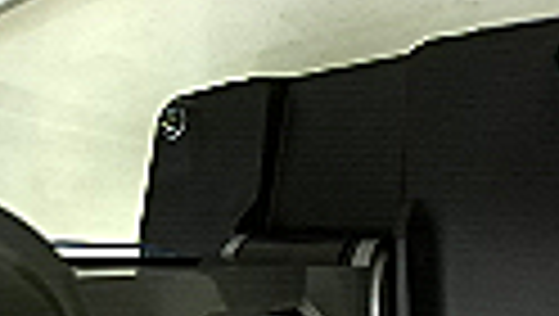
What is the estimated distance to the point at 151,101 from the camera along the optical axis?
3.665 ft

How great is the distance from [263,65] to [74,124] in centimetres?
72.9

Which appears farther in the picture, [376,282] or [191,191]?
[191,191]

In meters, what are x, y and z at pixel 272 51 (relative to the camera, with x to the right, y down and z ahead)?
(-0.017, -0.241, 0.937)

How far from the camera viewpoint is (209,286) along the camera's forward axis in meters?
0.254

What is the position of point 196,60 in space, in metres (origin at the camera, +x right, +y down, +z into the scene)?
(-0.216, -0.251, 1.051)

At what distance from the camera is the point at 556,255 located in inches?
15.16

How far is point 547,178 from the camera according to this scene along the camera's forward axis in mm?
399

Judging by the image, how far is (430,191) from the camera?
428 mm

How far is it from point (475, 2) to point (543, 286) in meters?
0.554

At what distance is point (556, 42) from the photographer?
41.9 centimetres

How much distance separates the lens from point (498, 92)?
0.431m

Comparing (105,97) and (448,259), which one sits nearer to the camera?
(448,259)

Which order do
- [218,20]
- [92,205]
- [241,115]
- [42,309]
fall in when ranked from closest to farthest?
[42,309]
[241,115]
[218,20]
[92,205]

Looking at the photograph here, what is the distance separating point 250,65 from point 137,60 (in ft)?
1.343

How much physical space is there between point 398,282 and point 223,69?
74.2cm

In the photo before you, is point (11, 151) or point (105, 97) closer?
point (105, 97)

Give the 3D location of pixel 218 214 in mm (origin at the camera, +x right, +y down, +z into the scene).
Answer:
(-87, 80, 571)

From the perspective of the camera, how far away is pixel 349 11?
865 millimetres

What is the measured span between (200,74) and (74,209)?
1.995 ft

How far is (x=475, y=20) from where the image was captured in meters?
0.750

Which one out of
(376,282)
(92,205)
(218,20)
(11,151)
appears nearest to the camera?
(376,282)

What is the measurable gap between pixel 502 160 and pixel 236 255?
0.938 feet
